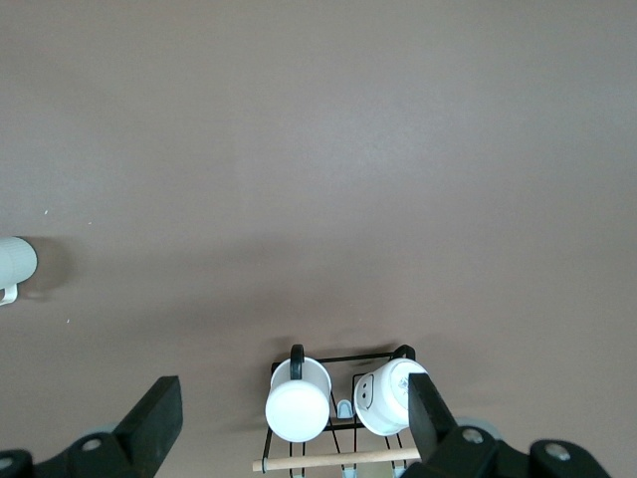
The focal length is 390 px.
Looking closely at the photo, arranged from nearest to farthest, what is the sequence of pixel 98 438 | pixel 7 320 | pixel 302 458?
pixel 98 438, pixel 302 458, pixel 7 320

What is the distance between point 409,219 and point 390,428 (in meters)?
0.314

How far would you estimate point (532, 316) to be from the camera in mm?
655

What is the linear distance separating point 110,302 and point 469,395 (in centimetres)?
63.8

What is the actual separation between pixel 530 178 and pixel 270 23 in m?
0.477

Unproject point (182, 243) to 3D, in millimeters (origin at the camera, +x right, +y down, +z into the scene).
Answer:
(-226, 5, 627)

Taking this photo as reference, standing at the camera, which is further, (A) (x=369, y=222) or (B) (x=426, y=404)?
(A) (x=369, y=222)

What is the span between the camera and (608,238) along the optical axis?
0.637 metres

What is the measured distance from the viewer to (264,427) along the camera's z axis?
2.236 feet

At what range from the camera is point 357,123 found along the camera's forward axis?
1.976 feet

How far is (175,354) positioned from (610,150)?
79.3cm

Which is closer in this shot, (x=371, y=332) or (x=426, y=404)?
(x=426, y=404)

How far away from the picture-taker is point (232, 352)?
25.91 inches

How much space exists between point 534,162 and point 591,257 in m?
0.191

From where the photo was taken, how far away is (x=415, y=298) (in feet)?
2.125

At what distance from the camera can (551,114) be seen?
0.604 m

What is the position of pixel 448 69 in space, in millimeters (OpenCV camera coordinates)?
(197, -265, 591)

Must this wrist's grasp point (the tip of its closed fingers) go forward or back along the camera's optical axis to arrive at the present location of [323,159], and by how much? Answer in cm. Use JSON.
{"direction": "forward", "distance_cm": 44.6}

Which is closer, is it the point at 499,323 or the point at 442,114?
the point at 442,114

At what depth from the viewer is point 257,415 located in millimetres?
678

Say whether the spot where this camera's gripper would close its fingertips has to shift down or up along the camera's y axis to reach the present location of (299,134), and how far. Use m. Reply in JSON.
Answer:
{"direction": "up", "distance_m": 0.225}

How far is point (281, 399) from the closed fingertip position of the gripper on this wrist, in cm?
37.8

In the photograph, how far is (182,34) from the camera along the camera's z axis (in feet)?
1.895

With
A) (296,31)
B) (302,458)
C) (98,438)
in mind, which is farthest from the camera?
(296,31)

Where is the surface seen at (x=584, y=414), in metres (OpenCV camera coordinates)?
(0.474, 0.313, 0.686)

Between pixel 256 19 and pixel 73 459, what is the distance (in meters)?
0.617

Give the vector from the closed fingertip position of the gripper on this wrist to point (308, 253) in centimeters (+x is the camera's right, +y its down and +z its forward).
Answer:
(-1.0, -3.9, 47.0)
